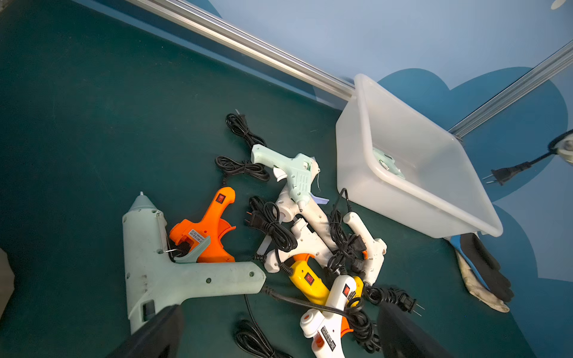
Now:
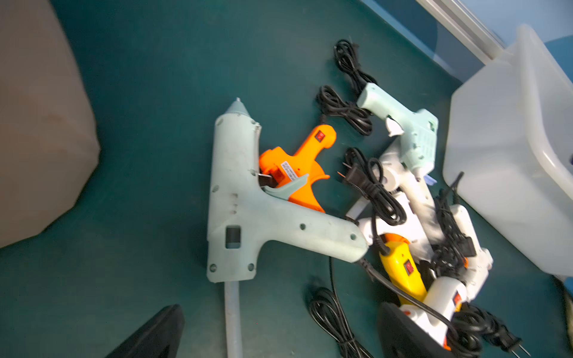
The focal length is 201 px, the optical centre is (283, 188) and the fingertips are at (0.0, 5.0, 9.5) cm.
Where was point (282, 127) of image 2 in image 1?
[191, 197]
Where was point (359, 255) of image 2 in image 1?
[260, 286]
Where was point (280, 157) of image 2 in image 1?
[187, 227]
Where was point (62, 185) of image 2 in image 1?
out of view
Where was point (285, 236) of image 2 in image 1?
[196, 292]
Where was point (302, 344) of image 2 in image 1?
out of view
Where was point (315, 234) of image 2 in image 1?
[220, 283]
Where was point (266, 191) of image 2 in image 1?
[175, 261]
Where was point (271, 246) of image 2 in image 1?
[191, 302]
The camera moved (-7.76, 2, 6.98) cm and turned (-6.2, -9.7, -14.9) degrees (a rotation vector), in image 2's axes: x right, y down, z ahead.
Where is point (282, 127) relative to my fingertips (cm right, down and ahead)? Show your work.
In image 1: (191, 197)
Lens distortion: small
With the camera's turn undone = (191, 197) rotated by (6.2, 9.7, 14.9) degrees = (232, 157)
Disparity in x = 232 - 282 = -50 px
Pixels from centre = 232 - 283 = -51 px
Depth = (focal length * move right - pixels from centre * move ahead) / disparity = (201 * (-7.76) - (-51) * 6.98) / (-50) = (-1559.76 - (-355.98)) / (-50) = -1203.78 / (-50) = 24.1 cm
Right of the camera: about -0.1 cm
Down from the camera: about -6.8 cm
From the fingertips = (right, down, depth) - fingertips = (-0.1, -6.8, 24.1) - (0.0, 5.0, 9.5) = (-0.1, -11.8, 14.6) cm
Between the fingers? no
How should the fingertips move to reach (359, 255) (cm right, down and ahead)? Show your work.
In image 1: (260, 286)
Lens distortion: small
With the camera's turn undone = (260, 286) rotated by (6.2, 9.7, 14.9) degrees = (274, 255)
Disparity in x = 274 - 359 = -85 px
Pixels from centre = 274 - 283 = -9 px
Depth = (focal length * move right - pixels from centre * move ahead) / disparity = (201 * (-7.76) - (-9) * 6.98) / (-85) = (-1559.76 - (-62.82)) / (-85) = -1496.94 / (-85) = 17.6 cm
Right of the camera: about 6.7 cm
Down from the camera: about 5.5 cm
From the fingertips = (right, down, depth) - fingertips = (6.7, 5.5, 17.6) - (0.0, 5.0, 9.5) = (6.7, 0.5, 8.1) cm
Between the fingers? no
